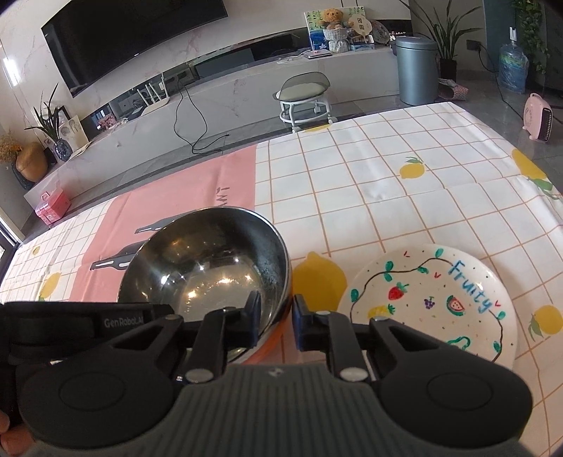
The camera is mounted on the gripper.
<question>Camera distance of the spot at column 447, row 303?
1. 1.091 m 2. 0.310 m 3. 0.582 m 4. 0.166 m</question>
<answer>4. 0.166 m</answer>
<question>What's the camera's distance to the spot at column 162, row 236?
1. 0.102 m 2. 0.177 m</question>
<answer>2. 0.177 m</answer>
<question>How far off is the spot at column 467, row 264 from the spot at column 251, row 324?
1. 0.110 m 2. 0.183 m 3. 0.066 m 4. 0.040 m</question>
<answer>2. 0.183 m</answer>
<question>Which is nearest the camera out of the spot at column 202, row 249 and the spot at column 209, row 167?
1. the spot at column 202, row 249 2. the spot at column 209, row 167</question>
<answer>1. the spot at column 202, row 249</answer>
<question>Let me know whether the spot at column 251, row 324 is farther from the camera than 0.05 m.
1. Yes 2. No</question>
<answer>1. Yes</answer>
